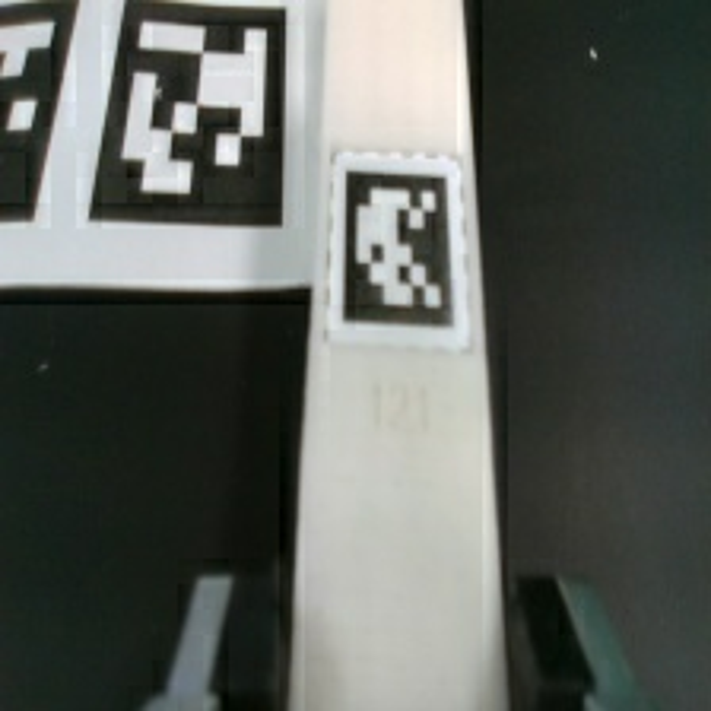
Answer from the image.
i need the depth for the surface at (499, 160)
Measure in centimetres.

14.2 cm.

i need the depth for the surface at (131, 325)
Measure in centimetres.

12.2 cm.

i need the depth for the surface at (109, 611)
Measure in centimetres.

10.2 cm.

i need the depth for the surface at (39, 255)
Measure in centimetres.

12.6 cm.

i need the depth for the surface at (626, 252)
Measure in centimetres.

13.4 cm.

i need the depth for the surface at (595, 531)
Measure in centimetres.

11.1 cm.

